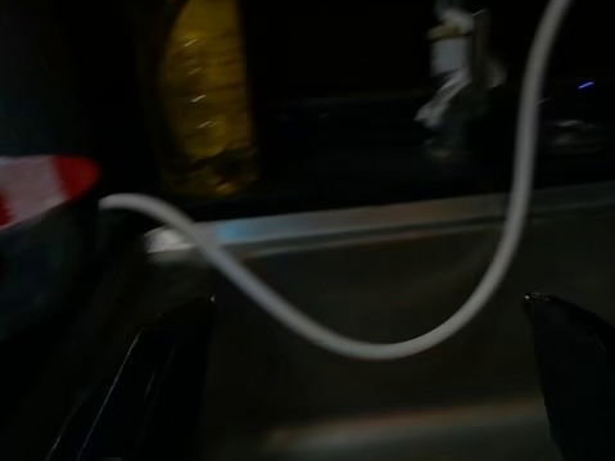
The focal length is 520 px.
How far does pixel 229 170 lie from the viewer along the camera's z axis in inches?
17.22

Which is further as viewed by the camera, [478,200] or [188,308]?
[478,200]

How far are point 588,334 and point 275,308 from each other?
0.317 m

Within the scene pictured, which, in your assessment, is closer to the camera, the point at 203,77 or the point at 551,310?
the point at 551,310

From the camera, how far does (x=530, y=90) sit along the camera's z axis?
37.2 cm

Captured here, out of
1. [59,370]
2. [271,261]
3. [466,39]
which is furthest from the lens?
[271,261]

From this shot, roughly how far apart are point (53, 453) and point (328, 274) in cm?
35.3

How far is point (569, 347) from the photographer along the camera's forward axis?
0.290ft

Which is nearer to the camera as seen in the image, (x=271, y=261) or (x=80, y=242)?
(x=80, y=242)

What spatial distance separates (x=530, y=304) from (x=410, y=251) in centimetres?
31.0

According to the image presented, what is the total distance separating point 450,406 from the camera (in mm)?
471

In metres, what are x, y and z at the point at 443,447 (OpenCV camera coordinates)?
(0.120, 0.192, 0.455)

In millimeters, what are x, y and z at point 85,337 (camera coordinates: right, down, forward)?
(-127, 61, 300)

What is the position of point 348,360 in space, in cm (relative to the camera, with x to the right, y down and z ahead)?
(3.4, 11.0, 44.0)

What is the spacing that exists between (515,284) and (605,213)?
0.298ft

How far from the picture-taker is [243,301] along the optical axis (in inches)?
15.64

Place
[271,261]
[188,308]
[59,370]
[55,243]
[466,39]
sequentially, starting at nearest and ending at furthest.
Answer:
[188,308]
[55,243]
[59,370]
[466,39]
[271,261]

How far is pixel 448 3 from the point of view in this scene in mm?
395

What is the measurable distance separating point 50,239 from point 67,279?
2.5cm

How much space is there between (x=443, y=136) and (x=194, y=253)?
22.6 cm

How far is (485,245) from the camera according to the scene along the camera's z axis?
41.5cm

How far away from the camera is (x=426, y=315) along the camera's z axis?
437 mm

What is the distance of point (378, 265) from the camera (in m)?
0.417
